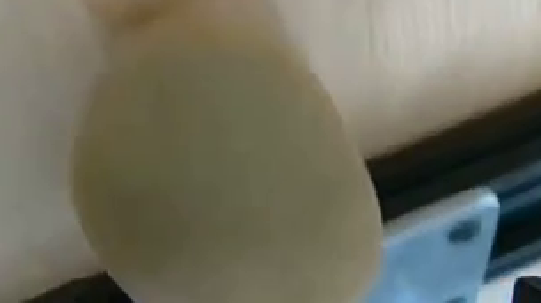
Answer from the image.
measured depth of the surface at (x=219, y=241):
0.08 m.
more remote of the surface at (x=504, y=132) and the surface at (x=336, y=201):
The surface at (x=504, y=132).
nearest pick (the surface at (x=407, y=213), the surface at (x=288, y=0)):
The surface at (x=288, y=0).
